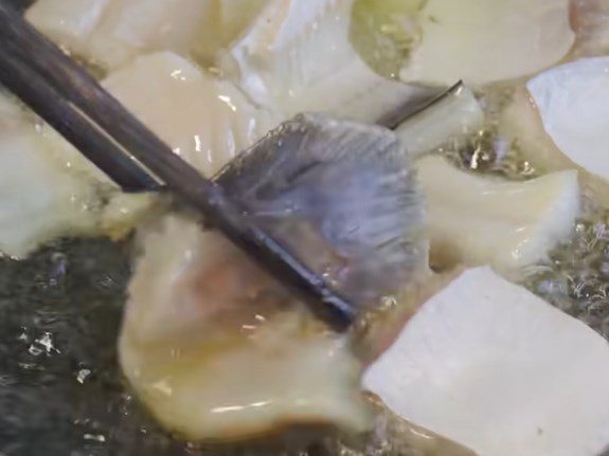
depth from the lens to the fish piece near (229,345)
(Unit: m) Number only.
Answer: 0.338
